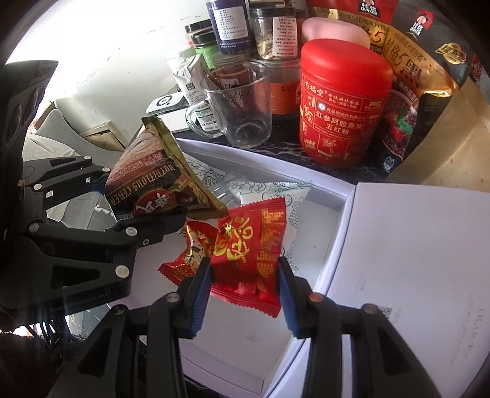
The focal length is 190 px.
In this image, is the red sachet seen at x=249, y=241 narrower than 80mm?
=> yes
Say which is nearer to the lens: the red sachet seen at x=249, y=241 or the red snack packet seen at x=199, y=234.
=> the red sachet
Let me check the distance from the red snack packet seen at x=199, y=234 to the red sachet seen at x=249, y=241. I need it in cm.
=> 10cm
